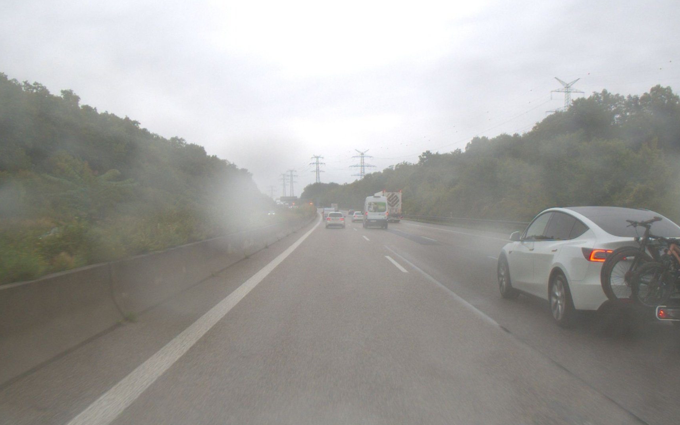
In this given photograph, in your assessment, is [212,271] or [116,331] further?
[212,271]

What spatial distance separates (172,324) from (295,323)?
1679 mm

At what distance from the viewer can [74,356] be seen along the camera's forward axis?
22.0ft

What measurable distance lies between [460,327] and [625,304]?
2.37 m

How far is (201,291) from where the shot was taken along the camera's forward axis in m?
12.1

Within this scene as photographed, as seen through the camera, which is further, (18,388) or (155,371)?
(155,371)

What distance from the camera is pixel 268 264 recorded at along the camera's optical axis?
1865 centimetres

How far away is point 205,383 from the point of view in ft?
19.1

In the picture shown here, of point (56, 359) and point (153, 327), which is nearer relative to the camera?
point (56, 359)

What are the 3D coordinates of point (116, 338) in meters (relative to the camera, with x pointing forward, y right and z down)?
(7.82, -2.71, 1.45)

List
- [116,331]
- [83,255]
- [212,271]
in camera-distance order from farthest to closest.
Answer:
[212,271] → [83,255] → [116,331]

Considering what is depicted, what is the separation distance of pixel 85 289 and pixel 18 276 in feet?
3.83

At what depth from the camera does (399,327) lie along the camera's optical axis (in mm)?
8668

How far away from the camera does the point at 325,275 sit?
15335 millimetres

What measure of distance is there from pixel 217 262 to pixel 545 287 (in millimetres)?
8936

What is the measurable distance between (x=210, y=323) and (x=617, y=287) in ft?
17.2

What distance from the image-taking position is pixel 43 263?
6.90 meters

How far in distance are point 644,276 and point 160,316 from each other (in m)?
6.51

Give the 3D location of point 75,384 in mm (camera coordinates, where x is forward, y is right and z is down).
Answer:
(5726, -2345, 1449)

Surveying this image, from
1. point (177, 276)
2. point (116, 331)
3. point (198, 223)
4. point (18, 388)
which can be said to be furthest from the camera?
point (198, 223)

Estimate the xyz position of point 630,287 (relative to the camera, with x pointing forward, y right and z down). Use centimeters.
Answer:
(684, 312, 77)

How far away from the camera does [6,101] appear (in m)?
80.3

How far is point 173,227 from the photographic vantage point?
541 inches
